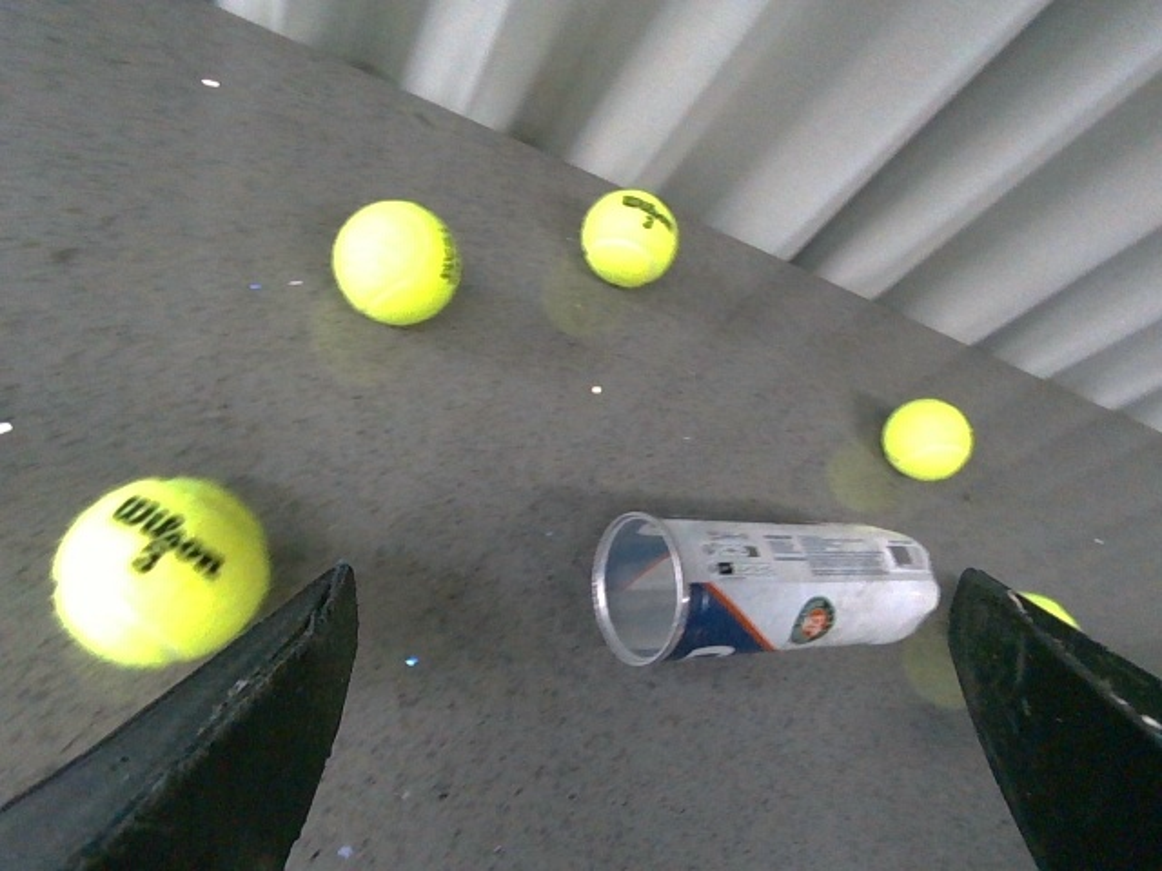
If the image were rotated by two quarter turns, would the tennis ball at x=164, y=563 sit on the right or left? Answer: right
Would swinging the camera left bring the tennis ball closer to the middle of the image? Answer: yes
